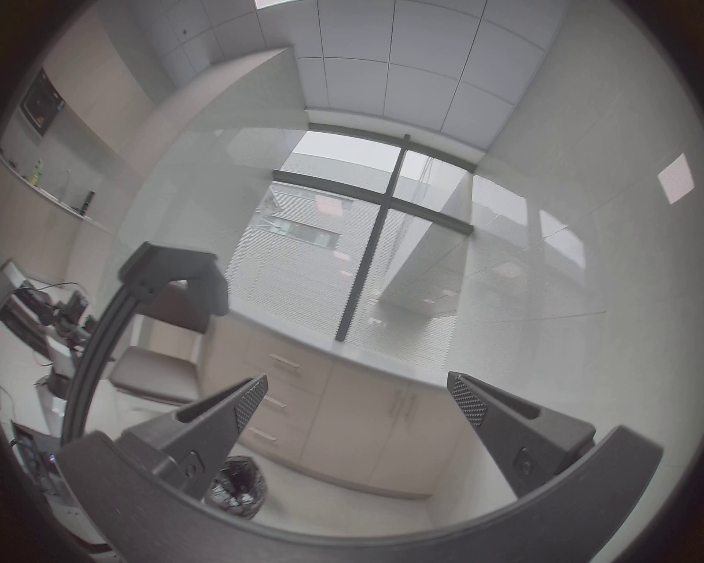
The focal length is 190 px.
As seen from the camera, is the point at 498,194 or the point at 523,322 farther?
the point at 498,194

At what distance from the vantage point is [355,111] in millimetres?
1518

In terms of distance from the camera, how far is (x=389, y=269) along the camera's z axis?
4.777 ft

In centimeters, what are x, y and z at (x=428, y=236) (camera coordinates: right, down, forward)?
(63.3, -38.1, 151.0)

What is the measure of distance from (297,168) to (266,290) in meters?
1.25

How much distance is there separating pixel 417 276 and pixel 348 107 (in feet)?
5.88

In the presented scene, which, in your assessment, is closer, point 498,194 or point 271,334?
point 271,334

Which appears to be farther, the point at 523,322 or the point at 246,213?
the point at 246,213

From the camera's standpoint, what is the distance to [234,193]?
1345 mm

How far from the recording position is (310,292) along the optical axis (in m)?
1.44

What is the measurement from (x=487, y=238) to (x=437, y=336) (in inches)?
33.23

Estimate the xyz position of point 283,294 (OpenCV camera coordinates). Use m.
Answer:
(-0.551, 0.099, 1.454)

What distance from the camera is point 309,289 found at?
1.45 m

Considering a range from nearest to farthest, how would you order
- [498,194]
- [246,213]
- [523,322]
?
[523,322] → [498,194] → [246,213]

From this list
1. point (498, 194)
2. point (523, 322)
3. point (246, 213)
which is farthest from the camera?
point (246, 213)

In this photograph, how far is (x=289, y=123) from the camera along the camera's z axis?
1523 mm

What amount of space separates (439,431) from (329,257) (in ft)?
4.41

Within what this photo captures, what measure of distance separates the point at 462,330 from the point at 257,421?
1.46m

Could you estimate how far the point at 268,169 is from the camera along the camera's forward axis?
159.9 cm

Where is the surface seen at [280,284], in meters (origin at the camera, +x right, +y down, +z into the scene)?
(-0.578, 0.021, 1.469)

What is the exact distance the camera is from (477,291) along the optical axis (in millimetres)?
1231

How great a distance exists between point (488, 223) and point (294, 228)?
160.0 centimetres

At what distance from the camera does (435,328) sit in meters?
1.35
